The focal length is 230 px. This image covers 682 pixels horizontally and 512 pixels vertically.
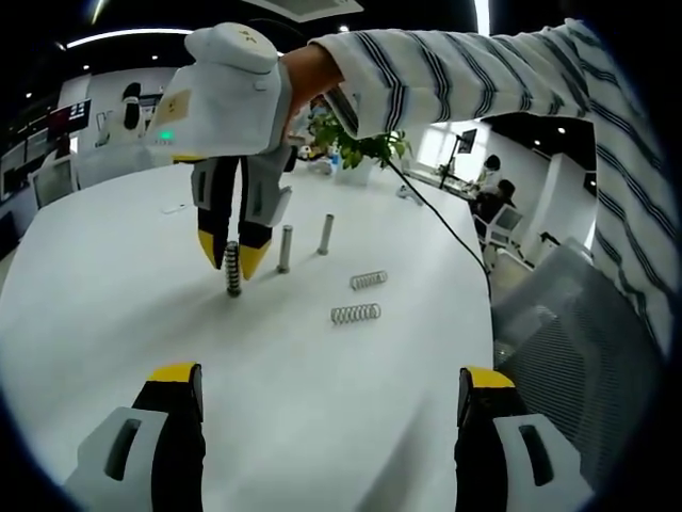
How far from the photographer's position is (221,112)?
7.6 cm

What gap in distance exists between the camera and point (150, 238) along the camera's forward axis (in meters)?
0.266

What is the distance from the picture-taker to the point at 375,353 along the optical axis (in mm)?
196

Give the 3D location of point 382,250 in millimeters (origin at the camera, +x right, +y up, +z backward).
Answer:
(82, 27, -388)

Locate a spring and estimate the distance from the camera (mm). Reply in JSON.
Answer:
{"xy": [233, 269], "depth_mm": 200}

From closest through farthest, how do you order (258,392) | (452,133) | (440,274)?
1. (258,392)
2. (440,274)
3. (452,133)

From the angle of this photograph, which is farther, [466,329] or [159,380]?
[466,329]

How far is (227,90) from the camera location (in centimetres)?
7.0

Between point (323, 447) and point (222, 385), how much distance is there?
0.279 ft

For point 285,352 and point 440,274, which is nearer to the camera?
point 285,352

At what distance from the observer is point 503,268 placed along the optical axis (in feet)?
3.976

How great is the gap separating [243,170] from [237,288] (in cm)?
12.0

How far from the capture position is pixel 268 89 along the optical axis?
8.3 cm

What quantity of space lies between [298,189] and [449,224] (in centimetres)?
50.4

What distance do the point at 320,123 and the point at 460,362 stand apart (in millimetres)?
895

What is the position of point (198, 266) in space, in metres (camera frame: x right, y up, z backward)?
(-0.169, 0.000, -0.243)

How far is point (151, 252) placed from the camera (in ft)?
0.786

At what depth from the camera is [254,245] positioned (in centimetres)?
17.9
